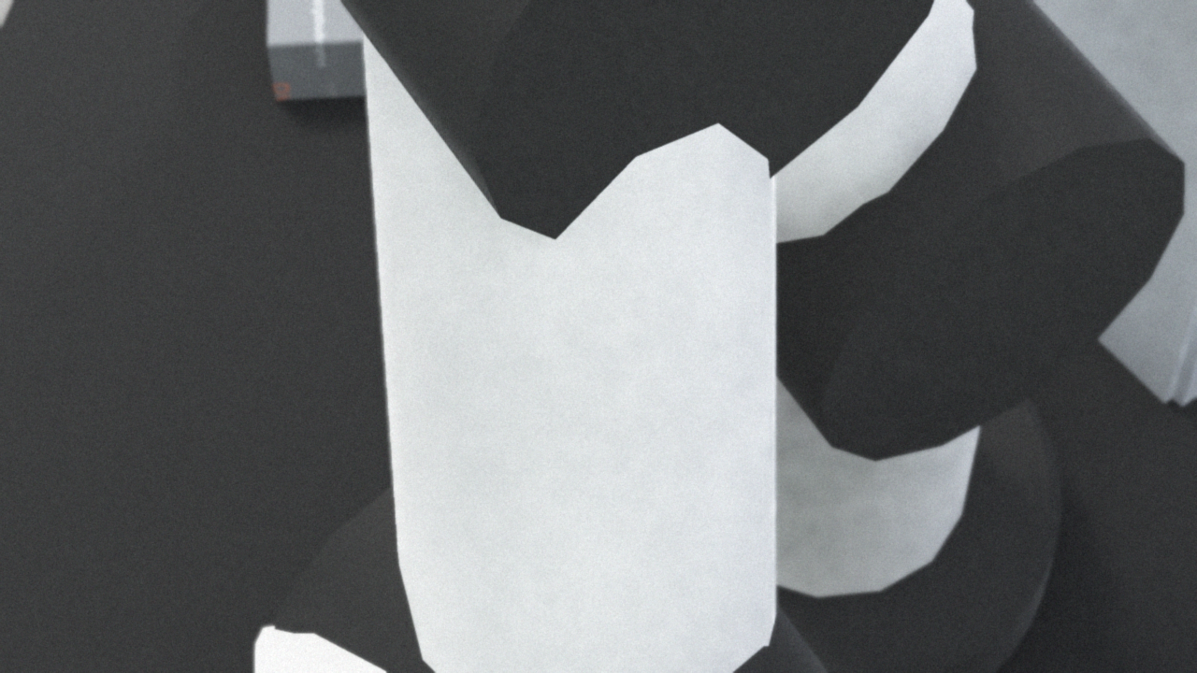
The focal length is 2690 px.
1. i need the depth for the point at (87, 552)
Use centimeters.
82.8 cm
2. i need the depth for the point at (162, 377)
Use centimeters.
86.5 cm
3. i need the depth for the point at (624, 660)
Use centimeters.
55.6 cm
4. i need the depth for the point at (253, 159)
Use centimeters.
91.6 cm
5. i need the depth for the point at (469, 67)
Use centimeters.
47.0 cm
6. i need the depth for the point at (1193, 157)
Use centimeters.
77.4 cm
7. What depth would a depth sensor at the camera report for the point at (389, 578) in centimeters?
58.8 cm
